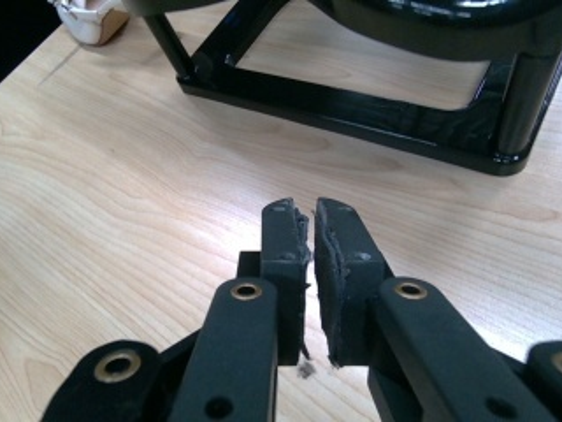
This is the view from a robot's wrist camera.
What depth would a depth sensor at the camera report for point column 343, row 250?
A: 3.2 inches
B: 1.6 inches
A
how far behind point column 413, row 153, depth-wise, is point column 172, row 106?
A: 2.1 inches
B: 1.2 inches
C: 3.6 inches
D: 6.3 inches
C
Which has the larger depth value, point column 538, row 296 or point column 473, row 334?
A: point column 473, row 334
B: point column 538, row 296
B
